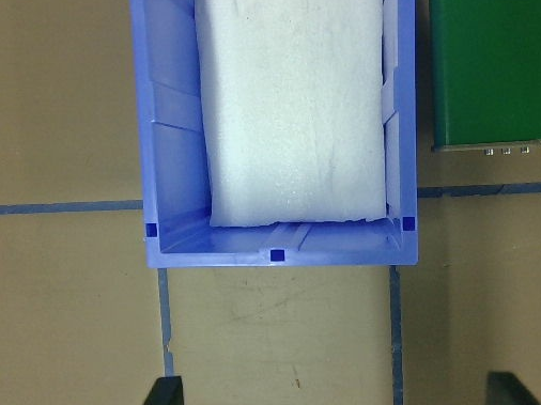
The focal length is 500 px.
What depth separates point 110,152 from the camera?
522mm

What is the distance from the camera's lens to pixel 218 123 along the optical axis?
1.530 ft

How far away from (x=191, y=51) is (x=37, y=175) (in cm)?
22.1

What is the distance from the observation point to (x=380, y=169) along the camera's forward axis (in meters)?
0.447

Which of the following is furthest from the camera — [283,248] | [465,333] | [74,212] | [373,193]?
[74,212]

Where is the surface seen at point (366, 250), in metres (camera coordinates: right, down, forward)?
(0.068, 0.034, 0.347)

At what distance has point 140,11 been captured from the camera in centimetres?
36.4

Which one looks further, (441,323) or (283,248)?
(441,323)

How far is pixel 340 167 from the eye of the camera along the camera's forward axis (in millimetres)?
453

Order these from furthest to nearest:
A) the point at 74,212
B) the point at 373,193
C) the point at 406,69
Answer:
the point at 74,212, the point at 373,193, the point at 406,69

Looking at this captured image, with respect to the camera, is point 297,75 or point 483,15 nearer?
point 483,15

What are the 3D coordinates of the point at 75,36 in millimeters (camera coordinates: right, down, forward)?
(-199, -169, 517)

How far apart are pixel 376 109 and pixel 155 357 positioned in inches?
13.54

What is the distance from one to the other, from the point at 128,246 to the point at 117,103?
5.85 inches

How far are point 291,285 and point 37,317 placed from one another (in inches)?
11.09

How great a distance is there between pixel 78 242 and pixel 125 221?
0.057m

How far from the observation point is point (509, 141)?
1.287 ft

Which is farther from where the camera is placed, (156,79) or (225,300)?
(225,300)

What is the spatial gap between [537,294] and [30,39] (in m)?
0.571

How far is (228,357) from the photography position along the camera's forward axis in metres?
0.521

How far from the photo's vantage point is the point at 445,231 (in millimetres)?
477

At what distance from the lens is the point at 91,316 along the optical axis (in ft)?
1.775

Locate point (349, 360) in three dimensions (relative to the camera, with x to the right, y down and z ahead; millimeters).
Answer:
(80, 162, 502)
